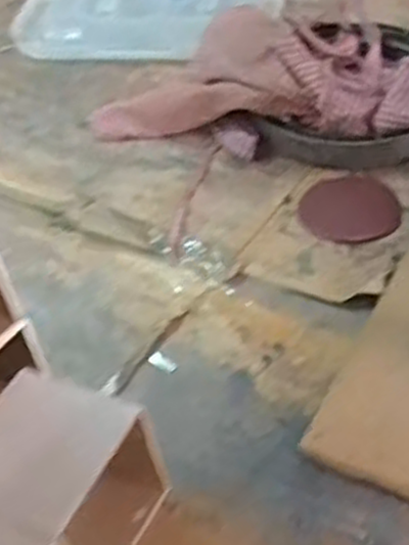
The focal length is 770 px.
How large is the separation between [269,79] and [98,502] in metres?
0.554

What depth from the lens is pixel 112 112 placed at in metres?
1.078

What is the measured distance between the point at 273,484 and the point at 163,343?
207 mm

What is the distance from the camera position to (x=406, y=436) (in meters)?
0.636

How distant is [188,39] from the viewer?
3.938 ft

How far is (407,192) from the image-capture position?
0.912 metres

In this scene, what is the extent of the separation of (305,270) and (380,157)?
0.705ft

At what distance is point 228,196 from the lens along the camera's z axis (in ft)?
3.033

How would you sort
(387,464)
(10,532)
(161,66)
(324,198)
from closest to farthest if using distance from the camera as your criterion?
(10,532)
(387,464)
(324,198)
(161,66)

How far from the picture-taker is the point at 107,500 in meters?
0.629

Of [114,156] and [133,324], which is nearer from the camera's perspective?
[133,324]

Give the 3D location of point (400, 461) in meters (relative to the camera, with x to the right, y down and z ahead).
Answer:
(0.164, 0.158, 0.625)

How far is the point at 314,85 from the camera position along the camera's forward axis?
93.3 cm

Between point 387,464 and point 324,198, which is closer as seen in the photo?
point 387,464

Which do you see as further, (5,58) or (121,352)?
(5,58)

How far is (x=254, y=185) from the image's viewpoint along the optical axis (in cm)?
94.8

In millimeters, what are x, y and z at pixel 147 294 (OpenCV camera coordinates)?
(-59, 25, 832)

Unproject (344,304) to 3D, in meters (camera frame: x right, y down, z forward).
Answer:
(0.142, 0.032, 0.776)

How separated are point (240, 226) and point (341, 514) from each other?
15.21 inches

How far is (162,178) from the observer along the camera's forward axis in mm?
970

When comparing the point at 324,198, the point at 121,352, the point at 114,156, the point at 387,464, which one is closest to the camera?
the point at 387,464

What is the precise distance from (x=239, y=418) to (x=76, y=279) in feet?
0.860

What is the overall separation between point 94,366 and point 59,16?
771 mm
